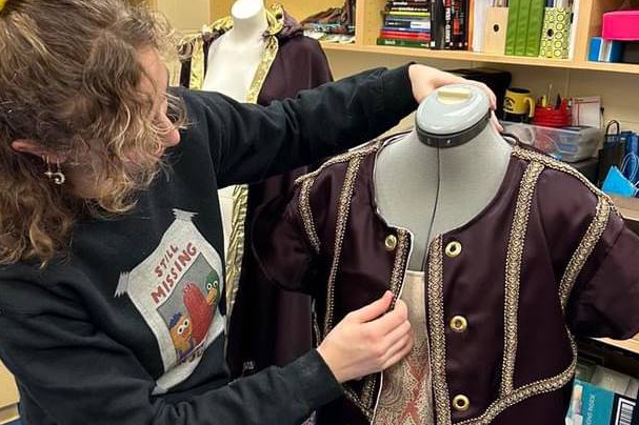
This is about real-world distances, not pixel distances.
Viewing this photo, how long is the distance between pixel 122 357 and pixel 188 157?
0.29 metres

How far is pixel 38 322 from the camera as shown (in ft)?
2.64

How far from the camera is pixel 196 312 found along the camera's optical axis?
3.26 ft

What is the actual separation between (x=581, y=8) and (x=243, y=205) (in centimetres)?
97

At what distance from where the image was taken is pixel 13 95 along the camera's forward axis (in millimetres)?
729

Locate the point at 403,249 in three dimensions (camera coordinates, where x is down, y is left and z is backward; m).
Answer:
(0.05, -0.11, -0.90)

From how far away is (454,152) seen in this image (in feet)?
2.90

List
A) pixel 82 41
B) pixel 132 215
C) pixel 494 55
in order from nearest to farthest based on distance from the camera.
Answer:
pixel 82 41 < pixel 132 215 < pixel 494 55

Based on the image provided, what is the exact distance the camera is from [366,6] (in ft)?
7.46

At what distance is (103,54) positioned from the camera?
0.75 meters

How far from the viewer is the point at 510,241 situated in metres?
0.86

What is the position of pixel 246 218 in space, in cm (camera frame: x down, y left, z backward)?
(1, 18, -183)

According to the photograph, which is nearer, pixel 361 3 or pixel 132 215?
pixel 132 215

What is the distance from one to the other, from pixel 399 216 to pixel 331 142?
10.2 inches

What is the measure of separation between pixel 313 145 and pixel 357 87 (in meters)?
0.12

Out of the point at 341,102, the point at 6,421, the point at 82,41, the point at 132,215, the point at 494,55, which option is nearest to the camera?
the point at 82,41

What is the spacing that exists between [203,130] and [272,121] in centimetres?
14

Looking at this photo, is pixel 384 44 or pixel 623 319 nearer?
pixel 623 319

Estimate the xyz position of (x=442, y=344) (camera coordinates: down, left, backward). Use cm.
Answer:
(16, -15, -88)

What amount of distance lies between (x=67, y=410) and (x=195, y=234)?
0.29m

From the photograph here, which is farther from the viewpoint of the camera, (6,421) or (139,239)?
(6,421)

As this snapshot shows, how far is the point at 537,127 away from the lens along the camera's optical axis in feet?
6.72

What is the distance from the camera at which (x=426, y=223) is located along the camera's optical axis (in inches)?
36.2
